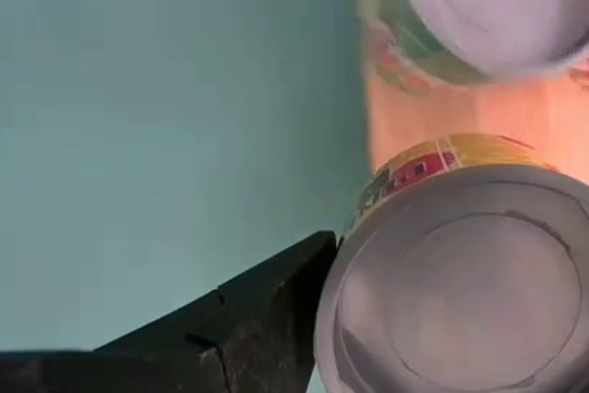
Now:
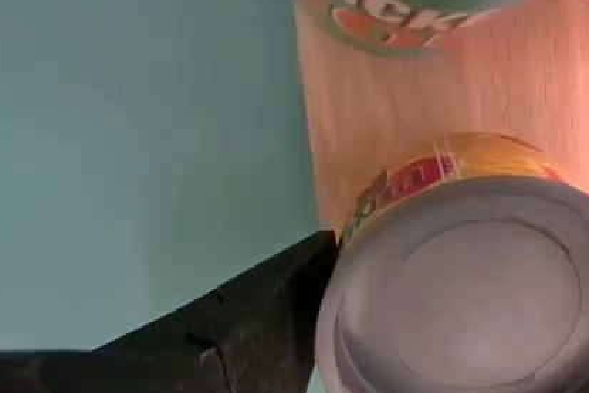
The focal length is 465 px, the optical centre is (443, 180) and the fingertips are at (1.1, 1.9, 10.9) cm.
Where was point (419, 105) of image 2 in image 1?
[443, 130]
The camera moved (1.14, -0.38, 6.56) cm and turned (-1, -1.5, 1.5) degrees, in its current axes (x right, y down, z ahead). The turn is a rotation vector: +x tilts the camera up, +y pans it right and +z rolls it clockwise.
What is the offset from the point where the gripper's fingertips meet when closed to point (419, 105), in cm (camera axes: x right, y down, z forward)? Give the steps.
In image 1: (443, 130)
Lens distortion: small
Corrected for the turn = (443, 130) rotated by (1, 1.5, -1.5) degrees = (454, 122)
Shift in x = 454 - 419 = 35 px
Pixels from centre = 454 - 443 = 11 px
Depth = (focal length × move right - pixels from centre × move ahead) / shift = (465 × 1.14 - 11 × 6.56) / 35 = (530.1 - 72.16) / 35 = 457.94 / 35 = 13.1 cm
Right of the camera = (x - centre x) × depth / focal length = (419 - 443) × 13.1 / 465 = -0.7 cm
Down from the camera = (y - centre y) × depth / focal length = (105 - 180) × 13.1 / 465 = -2.1 cm
From the fingertips = (right, down, depth) - fingertips = (-0.7, -2.1, 13.1) - (1.1, 1.9, 10.9) = (-1.8, -4.0, 2.2) cm
Between the fingers? no
